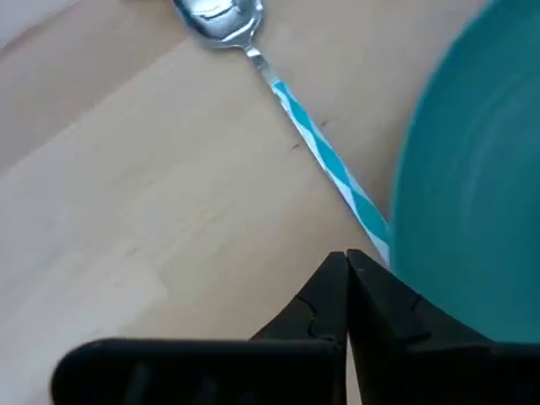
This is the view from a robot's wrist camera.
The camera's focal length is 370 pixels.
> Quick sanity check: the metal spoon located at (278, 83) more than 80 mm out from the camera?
yes
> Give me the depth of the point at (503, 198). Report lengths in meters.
I'd say 0.152 m.
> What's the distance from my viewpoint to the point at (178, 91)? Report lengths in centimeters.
Estimated at 17.9 cm.
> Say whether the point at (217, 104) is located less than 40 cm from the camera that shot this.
yes
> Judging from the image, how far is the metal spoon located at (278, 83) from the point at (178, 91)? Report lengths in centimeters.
I get 4.8 cm.
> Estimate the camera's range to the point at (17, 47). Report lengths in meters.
0.189 m or so.
